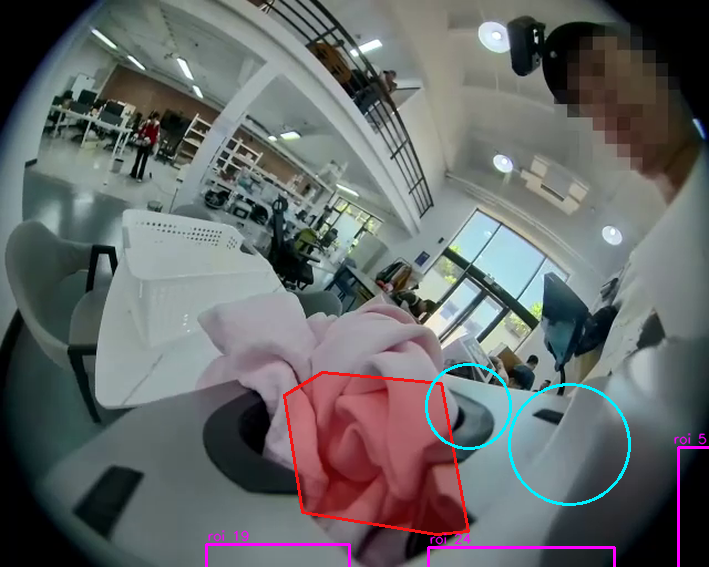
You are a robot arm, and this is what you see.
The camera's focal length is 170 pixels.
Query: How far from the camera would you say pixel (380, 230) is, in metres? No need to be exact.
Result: 6.1 m
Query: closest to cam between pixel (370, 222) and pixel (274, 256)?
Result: pixel (274, 256)
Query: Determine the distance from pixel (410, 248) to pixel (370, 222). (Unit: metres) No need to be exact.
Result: 2.0 m
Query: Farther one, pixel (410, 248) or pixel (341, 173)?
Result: pixel (410, 248)
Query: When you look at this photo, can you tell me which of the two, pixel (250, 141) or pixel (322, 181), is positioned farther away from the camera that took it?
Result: pixel (250, 141)
